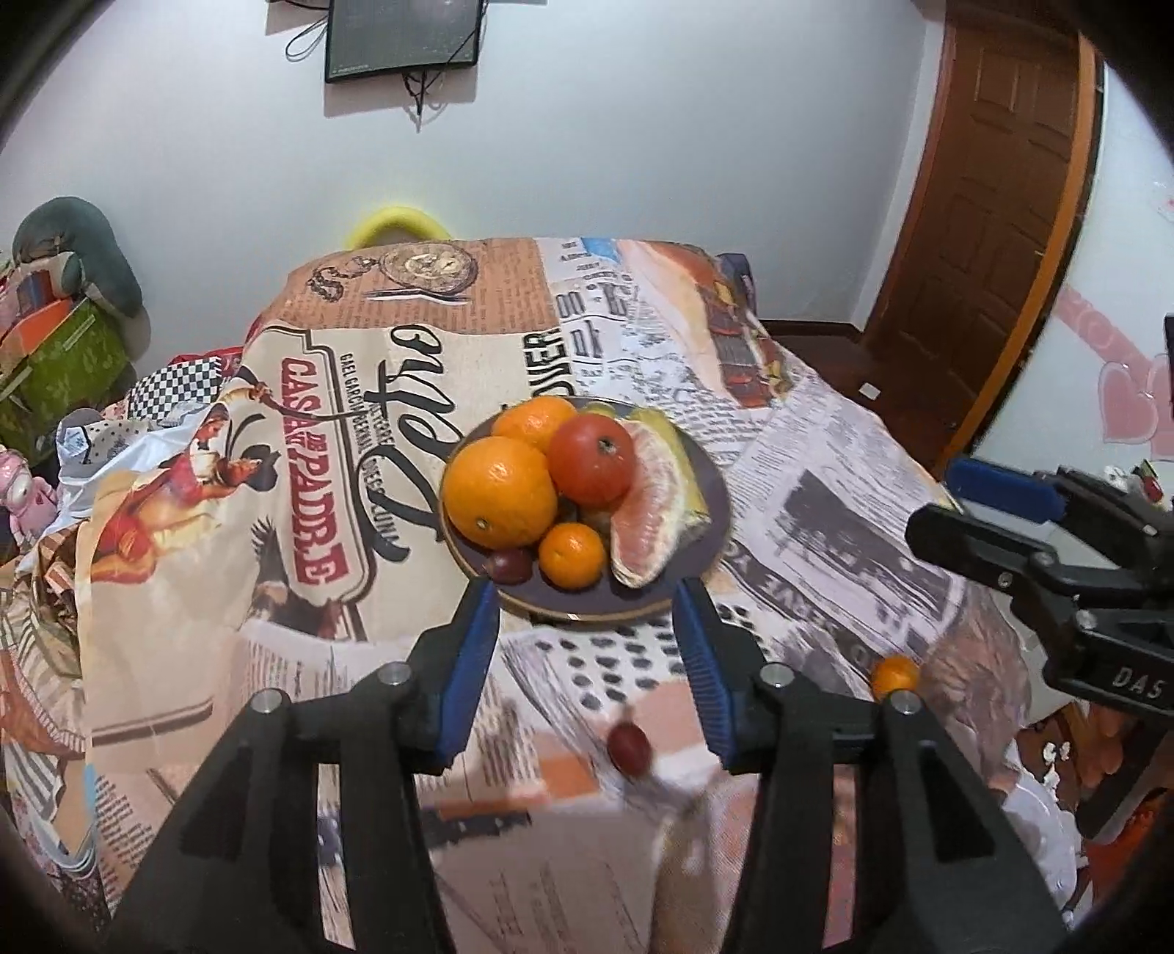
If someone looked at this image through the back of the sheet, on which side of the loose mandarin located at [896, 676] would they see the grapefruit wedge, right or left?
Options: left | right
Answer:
right
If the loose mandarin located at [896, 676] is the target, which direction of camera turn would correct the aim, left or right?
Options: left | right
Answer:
right
